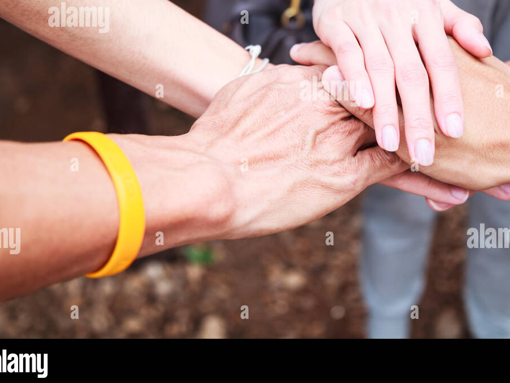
[INFO] the yellow rubber wristband located at (124, 202) length estimate (cm): 6.4
[INFO] measured depth of the yellow rubber wristband located at (124, 202) (cm): 32.3
